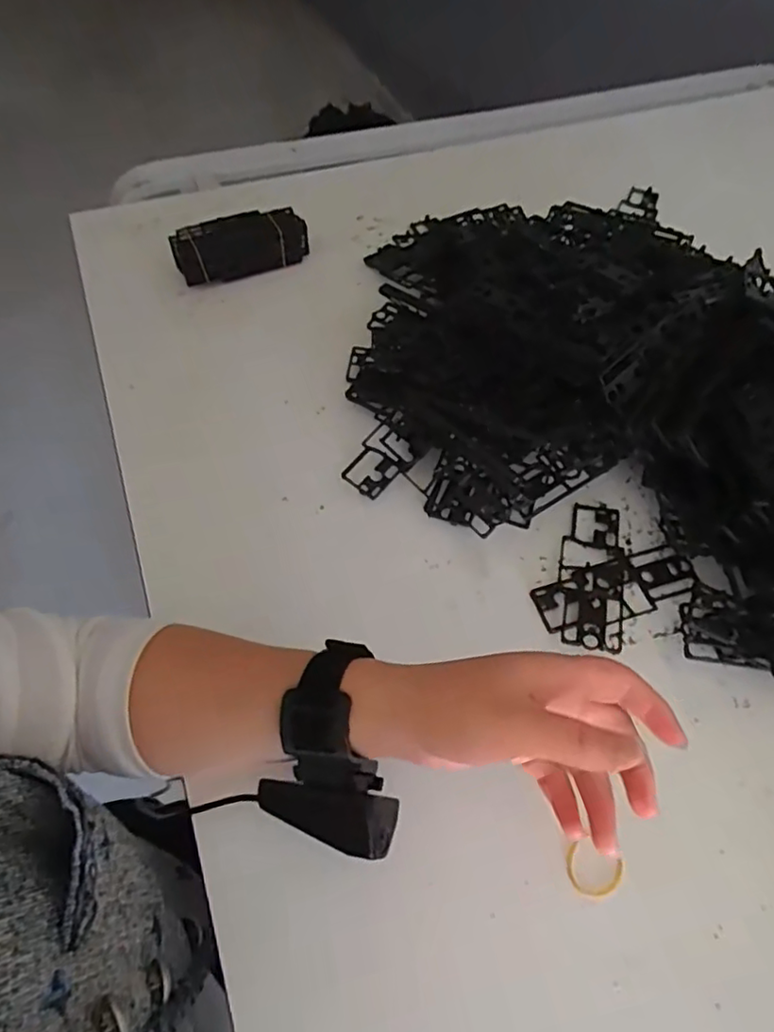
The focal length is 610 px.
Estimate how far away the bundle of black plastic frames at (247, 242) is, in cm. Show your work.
Opposite edges: (174, 261), (307, 228)
True size ≈ 13.7 cm
Size in the image = √((307 - 174)² + (261 - 228)²) = 137 px
Distance = focal length · true size / size in the image = 610 · 13.7 / 137 = 61.0 cm
